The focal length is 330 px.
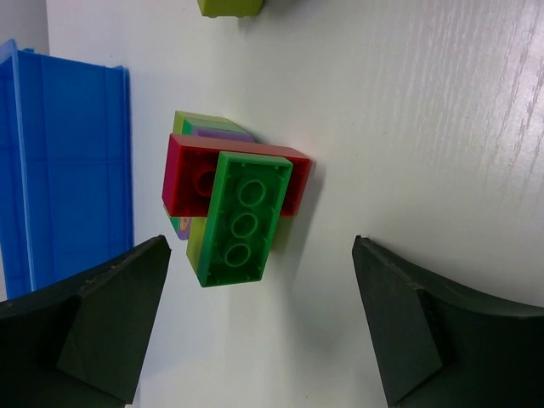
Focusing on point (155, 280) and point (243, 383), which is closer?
point (155, 280)

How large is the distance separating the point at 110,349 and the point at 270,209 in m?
0.084

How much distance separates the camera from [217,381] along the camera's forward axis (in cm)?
24.9

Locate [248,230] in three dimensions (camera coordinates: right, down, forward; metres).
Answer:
(-0.012, 0.012, 0.153)

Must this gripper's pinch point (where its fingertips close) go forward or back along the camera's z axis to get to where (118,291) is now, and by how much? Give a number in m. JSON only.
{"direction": "back", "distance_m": 0.045}

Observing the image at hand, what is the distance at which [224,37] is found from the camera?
0.203m

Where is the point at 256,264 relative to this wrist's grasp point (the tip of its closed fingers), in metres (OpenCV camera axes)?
(-0.003, 0.011, 0.016)

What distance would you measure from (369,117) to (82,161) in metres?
0.253

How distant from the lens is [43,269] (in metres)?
0.277

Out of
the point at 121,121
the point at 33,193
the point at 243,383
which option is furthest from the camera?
the point at 121,121

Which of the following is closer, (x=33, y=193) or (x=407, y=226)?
(x=407, y=226)

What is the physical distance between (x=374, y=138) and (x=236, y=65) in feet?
0.335

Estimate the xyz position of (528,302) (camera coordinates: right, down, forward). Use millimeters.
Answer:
(83, 32, 108)

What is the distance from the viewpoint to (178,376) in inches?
11.59

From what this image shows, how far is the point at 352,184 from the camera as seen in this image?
151 mm

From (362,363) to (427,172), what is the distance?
0.094 m

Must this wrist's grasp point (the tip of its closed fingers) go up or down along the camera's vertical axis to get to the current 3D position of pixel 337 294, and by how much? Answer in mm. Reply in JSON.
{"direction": "down", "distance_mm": 25}

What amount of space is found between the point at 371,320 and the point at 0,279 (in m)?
0.630

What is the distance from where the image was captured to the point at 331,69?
0.152 metres

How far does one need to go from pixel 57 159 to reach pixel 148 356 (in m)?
0.209

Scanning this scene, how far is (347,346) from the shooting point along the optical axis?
0.162m

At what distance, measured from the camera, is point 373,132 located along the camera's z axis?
0.461 feet

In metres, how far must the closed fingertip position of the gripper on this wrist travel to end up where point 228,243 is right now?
0.015

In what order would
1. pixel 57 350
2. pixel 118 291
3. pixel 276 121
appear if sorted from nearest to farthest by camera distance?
pixel 57 350 → pixel 118 291 → pixel 276 121

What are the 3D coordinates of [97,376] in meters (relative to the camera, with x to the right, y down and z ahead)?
(-0.049, 0.048, 0.092)

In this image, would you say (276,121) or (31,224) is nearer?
(276,121)

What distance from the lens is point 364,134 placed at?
144 millimetres
